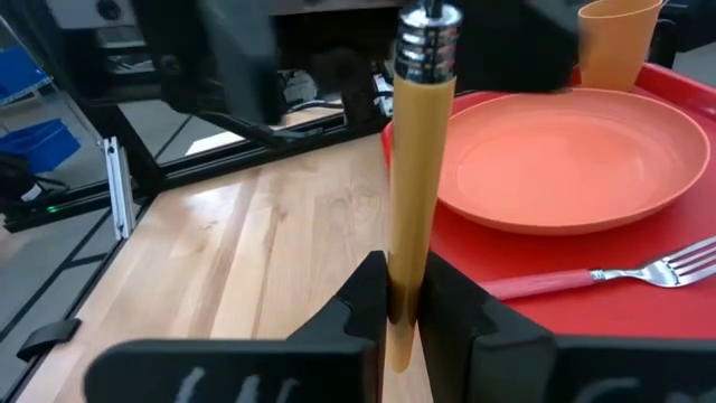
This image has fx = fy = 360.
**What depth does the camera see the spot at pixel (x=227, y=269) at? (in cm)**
38.7 centimeters

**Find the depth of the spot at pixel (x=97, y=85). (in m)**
0.127 meters

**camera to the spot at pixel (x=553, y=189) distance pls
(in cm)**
34.5 centimeters

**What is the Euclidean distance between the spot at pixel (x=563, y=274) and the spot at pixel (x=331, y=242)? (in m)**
0.212 meters

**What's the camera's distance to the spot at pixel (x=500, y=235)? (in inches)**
12.7 inches

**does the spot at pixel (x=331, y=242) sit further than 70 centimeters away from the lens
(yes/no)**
No

